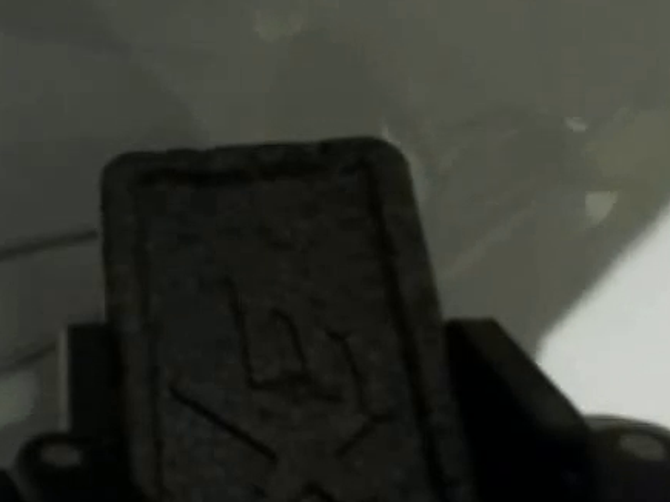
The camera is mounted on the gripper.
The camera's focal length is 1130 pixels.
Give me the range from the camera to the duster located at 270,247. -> 17.0 cm.
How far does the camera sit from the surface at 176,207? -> 17.2 cm.
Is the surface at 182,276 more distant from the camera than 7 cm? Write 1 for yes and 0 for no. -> 1
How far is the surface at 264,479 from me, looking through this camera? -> 15.0 cm.
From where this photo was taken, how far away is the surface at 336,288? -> 16.8 cm.
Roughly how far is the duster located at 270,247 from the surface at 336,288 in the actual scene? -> 1.2 cm.
